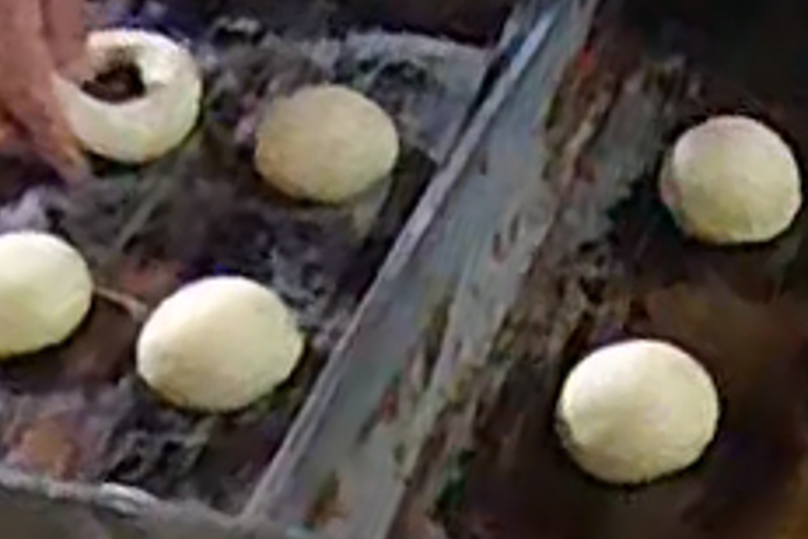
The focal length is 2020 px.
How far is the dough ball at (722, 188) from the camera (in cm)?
82.9
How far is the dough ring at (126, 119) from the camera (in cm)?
91.4
